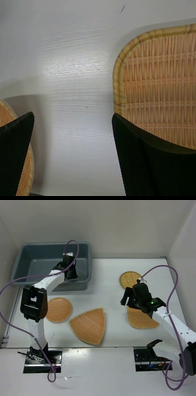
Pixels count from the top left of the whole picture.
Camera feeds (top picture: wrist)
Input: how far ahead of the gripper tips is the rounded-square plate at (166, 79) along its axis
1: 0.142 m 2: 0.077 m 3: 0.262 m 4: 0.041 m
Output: 2
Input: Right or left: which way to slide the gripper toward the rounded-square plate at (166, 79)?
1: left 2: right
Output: 2
